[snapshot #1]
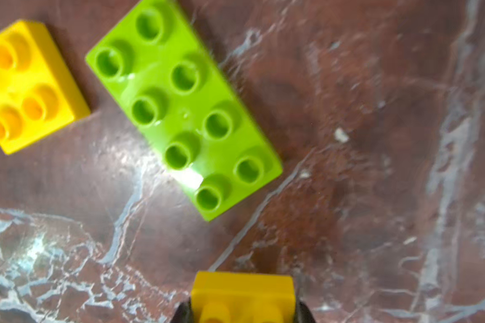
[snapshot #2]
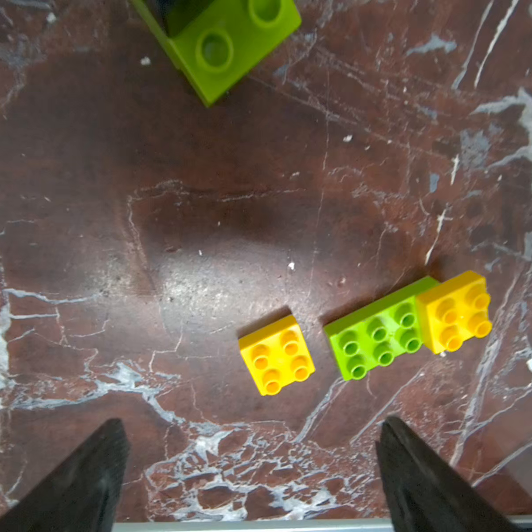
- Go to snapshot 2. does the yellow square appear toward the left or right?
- right
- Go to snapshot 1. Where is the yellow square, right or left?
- left
